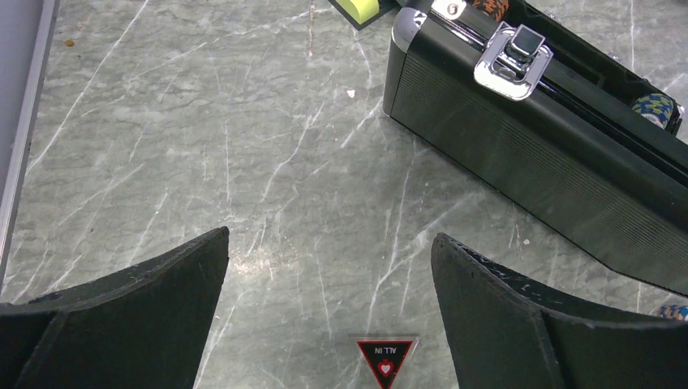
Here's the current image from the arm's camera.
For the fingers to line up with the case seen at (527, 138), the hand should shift 0.103m to the right.
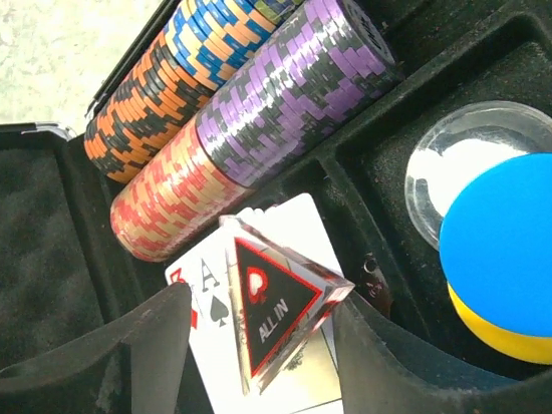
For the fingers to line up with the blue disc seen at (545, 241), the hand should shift 0.076m to the right.
